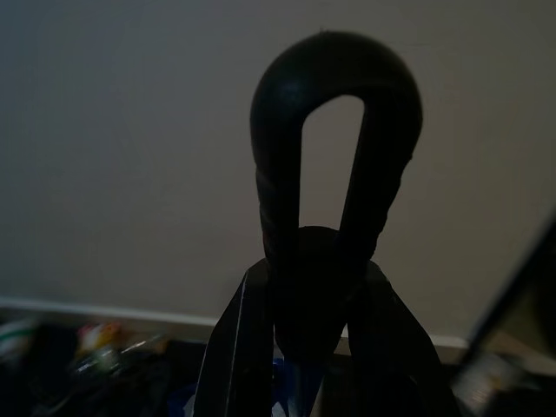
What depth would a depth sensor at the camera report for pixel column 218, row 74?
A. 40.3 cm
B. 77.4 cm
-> A
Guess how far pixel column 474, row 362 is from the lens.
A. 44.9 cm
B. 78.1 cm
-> B
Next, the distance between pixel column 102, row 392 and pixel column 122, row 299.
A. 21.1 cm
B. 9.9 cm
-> A
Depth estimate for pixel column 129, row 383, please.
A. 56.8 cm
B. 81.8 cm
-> B
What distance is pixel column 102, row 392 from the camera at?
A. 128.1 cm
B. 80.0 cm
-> B
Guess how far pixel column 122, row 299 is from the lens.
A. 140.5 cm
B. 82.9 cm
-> B
